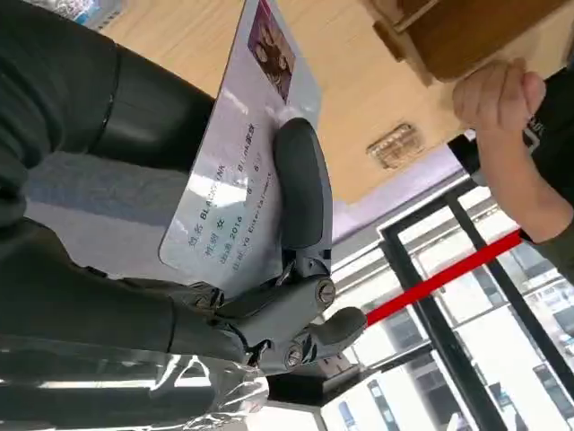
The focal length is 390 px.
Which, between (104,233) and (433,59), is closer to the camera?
(433,59)

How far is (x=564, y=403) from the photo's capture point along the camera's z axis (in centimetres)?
246.5

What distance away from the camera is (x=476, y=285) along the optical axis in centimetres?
298.3

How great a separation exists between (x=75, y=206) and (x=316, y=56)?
1.536m

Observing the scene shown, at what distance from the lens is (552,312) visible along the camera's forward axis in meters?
2.634

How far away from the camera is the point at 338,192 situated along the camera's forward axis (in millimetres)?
577

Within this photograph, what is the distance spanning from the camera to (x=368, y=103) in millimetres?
402

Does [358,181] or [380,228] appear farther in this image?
[380,228]

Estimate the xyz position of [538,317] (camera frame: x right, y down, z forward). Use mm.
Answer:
(1759, 713, 2641)

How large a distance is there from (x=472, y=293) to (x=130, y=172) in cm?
264.9

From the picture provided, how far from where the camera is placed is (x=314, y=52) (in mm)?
306

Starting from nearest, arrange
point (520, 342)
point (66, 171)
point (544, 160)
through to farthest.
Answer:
point (544, 160), point (66, 171), point (520, 342)

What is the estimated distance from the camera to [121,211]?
1729 mm

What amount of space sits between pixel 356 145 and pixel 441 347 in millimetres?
2765

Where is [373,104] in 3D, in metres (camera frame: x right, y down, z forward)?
(0.092, -0.117, 0.409)

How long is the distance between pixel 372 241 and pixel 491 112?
281.9cm

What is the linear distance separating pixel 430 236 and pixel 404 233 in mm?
217

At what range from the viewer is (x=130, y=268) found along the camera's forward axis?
2301 millimetres

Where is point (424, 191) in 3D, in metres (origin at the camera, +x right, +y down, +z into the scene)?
(1.067, -0.184, 2.977)

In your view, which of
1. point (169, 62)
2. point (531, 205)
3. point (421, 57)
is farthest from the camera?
point (531, 205)

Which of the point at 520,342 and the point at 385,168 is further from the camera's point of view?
the point at 520,342

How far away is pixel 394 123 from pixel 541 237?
1.210ft

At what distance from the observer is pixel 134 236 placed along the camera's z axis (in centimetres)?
197.0
